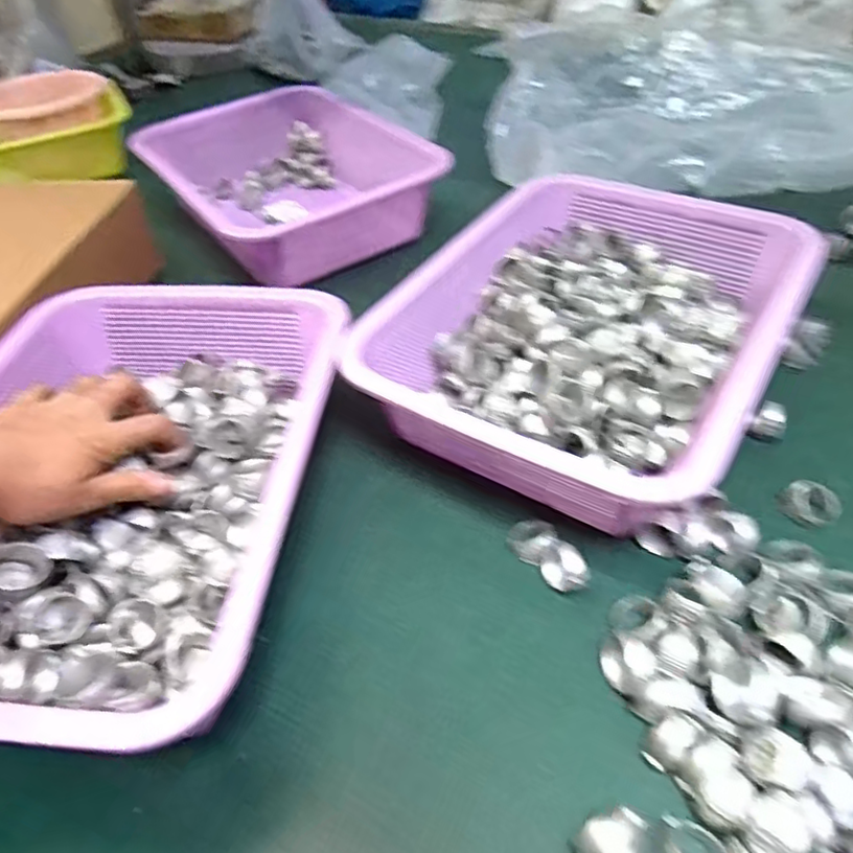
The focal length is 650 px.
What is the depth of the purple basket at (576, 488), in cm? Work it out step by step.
Endpoints: (359, 317), (721, 482)
Actual span ≈ 27.4 cm
Apparent span = √((721 - 359)² + (482 - 317)²) = 398 px
Depth = focal length · actual span / apparent span = 650 · 27.4 / 398 = 44.7 cm
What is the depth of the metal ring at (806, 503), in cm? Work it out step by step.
Endpoints: (778, 502), (841, 502)
Actual span ≈ 3.6 cm
Apparent span = 841 - 778 = 63 px
Depth = focal length · actual span / apparent span = 650 · 3.6 / 63 = 37.1 cm
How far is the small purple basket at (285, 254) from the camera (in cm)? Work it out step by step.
Endpoints: (128, 141), (452, 165)
Actual span ≈ 33.0 cm
Apparent span = √((452 - 128)² + (165 - 141)²) = 325 px
Depth = focal length · actual span / apparent span = 650 · 33.0 / 325 = 66.0 cm
